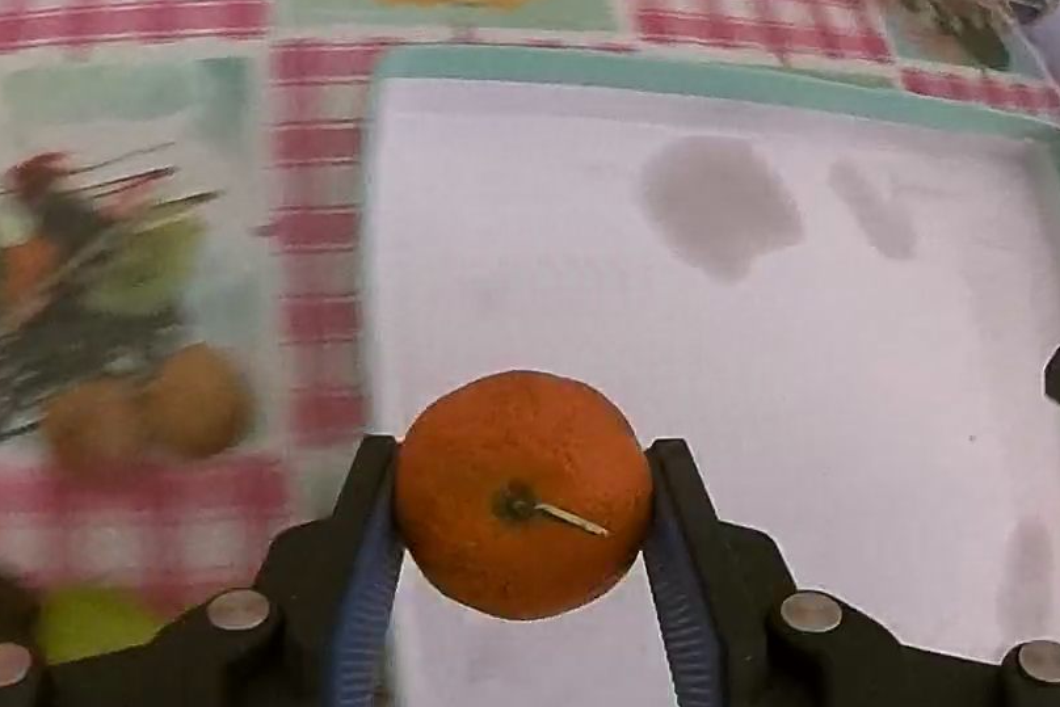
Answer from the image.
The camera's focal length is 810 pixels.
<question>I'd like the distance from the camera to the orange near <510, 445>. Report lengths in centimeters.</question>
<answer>9.8 cm.</answer>
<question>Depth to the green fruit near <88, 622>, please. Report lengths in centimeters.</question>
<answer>14.3 cm.</answer>
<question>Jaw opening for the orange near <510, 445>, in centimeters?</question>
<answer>3.3 cm.</answer>
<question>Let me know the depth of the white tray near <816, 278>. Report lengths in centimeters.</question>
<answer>25.7 cm.</answer>
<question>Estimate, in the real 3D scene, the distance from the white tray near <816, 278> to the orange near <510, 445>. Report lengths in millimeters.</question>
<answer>189 mm.</answer>
